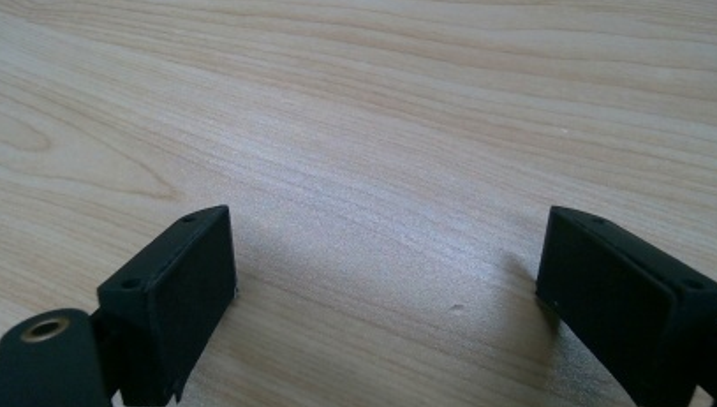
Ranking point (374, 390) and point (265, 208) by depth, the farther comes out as point (265, 208).
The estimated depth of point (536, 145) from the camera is 125 millimetres.
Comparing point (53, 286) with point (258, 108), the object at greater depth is point (258, 108).
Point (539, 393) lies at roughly 91 millimetres from the camera.
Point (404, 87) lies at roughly 136 millimetres from the camera.
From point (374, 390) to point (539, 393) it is 40 millimetres.
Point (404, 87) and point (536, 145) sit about 48 millimetres from each other.
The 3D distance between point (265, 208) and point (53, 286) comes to 59 millimetres.
